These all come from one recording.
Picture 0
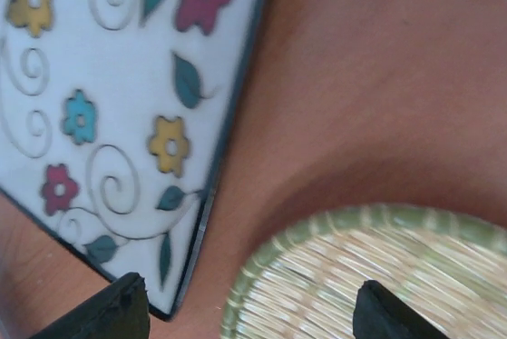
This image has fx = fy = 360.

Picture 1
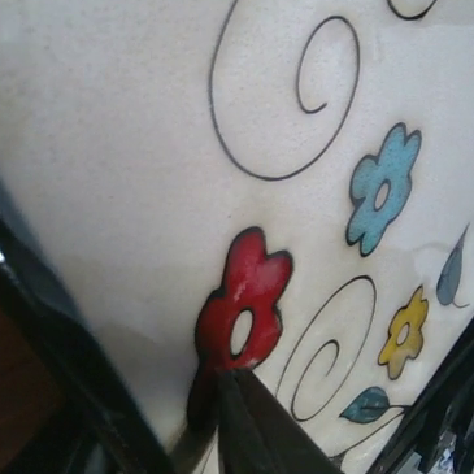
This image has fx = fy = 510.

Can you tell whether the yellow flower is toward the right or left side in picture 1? Right.
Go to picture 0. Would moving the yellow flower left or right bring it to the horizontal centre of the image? Right.
